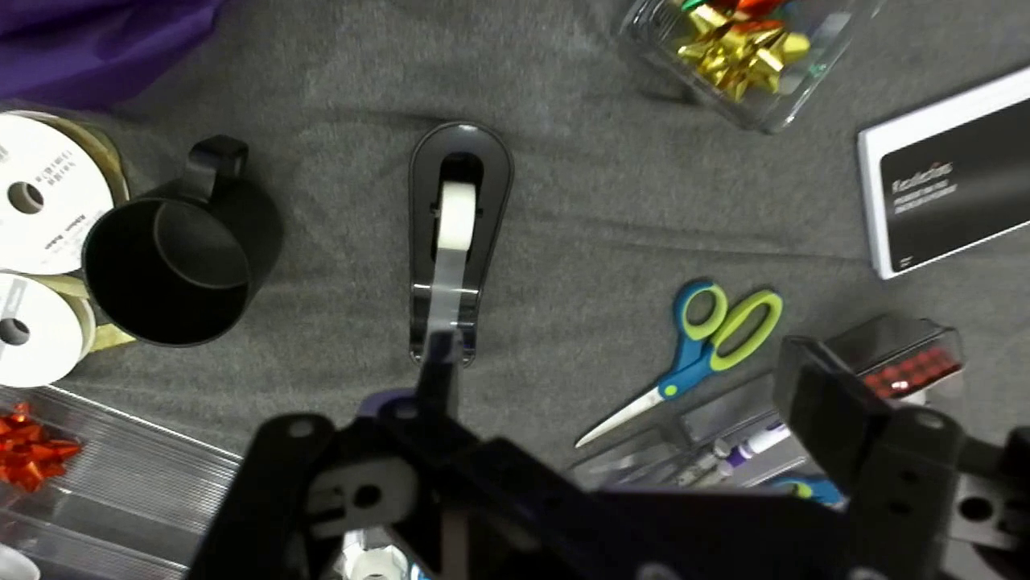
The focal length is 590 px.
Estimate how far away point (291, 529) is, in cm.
8.4
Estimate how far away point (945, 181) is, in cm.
46.4
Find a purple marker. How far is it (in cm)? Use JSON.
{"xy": [760, 441], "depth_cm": 49.1}
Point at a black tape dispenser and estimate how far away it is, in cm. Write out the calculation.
Position in the image: (463, 139)
Edges: (408, 241), (495, 241)
Apparent span = 495 - 408 = 87 px
Physical span ≈ 5.6 cm
Distance from the camera = focal length × physical span / apparent span = 590 × 5.6 / 87 = 38.0 cm
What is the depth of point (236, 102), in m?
0.387
